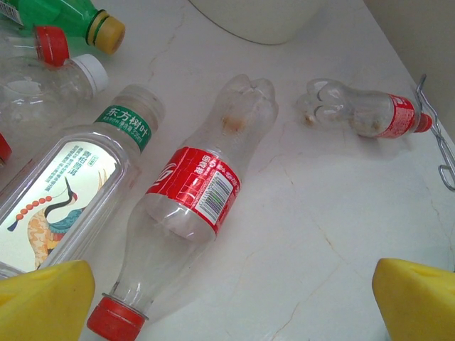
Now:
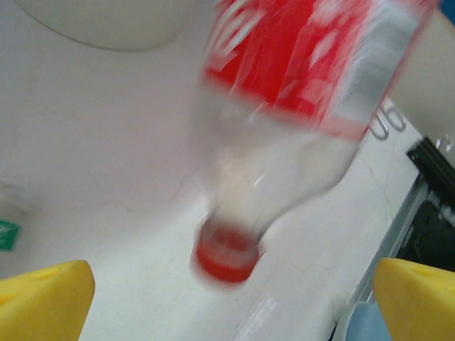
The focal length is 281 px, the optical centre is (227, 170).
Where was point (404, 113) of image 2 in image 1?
out of view
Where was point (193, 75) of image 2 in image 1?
[294, 76]
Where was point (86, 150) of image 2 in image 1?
[201, 103]
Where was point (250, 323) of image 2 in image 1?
[309, 308]
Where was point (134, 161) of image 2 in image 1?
hidden
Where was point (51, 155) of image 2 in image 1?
[174, 97]
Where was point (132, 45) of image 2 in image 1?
[254, 35]
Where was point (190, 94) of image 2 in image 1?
[290, 90]
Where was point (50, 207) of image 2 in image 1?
[164, 137]
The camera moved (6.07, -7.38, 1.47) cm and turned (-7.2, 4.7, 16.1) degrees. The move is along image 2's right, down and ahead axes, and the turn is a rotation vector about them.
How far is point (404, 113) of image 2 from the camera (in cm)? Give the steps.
Match in image 1: out of view, so can't triangulate
Depth by eye ≈ 60.3 cm
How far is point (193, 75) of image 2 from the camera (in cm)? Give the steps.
Match in image 1: (294, 76)
Lens distortion: small
Without the rotation = (294, 76) rotated by (7.2, -4.7, -16.1) degrees = (239, 24)
Parallax in y = 24 − 75 = -51 px
Pixels from centre = 24 − 170 = -146 px
Depth = (focal length × move down − pixels from centre × move ahead) ÷ parallax = (281 × (-7.38) − (-146) × 1.47) ÷ (-51) = (-2073.78 − (-214.62)) ÷ (-51) = -1859.16 ÷ (-51) = 36.5 cm
